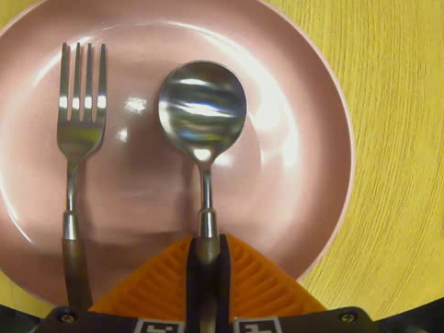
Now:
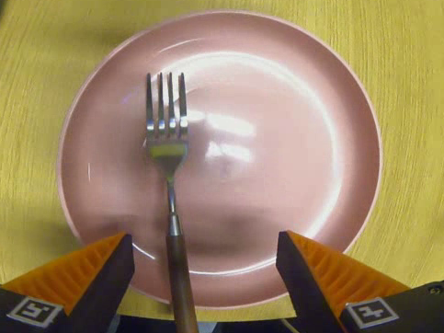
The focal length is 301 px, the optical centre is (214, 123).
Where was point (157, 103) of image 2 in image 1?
[73, 77]
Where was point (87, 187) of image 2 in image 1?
out of view
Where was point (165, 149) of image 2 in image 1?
[76, 132]
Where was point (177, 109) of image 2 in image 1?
[96, 85]
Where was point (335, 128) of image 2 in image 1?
[296, 122]
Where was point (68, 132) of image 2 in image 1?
out of view
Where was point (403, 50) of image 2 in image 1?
[390, 39]
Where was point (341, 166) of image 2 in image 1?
[302, 171]
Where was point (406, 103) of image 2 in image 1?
[391, 100]
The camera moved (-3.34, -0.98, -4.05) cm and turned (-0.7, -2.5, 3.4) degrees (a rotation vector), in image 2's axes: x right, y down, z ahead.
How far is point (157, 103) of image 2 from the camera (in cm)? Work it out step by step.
Match in image 1: (73, 77)
Lens distortion: too large to triangulate
Depth by eye ≈ 18.6 cm
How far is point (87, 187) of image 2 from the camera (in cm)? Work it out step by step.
Match in image 1: out of view, so can't triangulate
Depth by eye ≈ 17.0 cm
